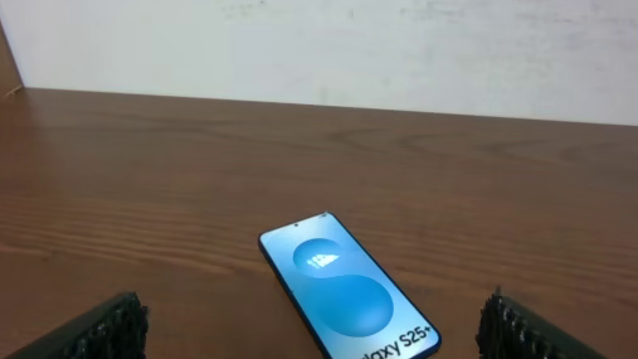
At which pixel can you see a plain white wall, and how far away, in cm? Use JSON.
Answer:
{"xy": [351, 19], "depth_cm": 54.1}

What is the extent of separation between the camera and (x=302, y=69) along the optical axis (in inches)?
23.09

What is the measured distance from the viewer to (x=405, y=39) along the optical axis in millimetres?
549

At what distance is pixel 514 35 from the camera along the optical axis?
53.4 centimetres

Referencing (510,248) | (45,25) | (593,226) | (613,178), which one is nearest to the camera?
(510,248)

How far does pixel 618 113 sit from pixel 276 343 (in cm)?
58.5

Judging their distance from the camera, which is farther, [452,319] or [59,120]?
[59,120]

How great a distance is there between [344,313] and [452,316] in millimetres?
80

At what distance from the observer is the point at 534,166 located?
0.478m

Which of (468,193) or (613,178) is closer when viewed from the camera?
(468,193)

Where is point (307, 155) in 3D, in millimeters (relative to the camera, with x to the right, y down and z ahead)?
(-14, -29, 489)

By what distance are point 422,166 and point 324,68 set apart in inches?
8.38

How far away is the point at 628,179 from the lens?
45.9 cm

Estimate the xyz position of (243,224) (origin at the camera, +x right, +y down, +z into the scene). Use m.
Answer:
(-0.070, 0.041, 0.377)

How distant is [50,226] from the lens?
0.369 m

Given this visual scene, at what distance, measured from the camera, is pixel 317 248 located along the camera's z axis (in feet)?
1.120

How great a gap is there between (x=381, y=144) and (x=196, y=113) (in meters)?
0.266

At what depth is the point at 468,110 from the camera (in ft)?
1.955
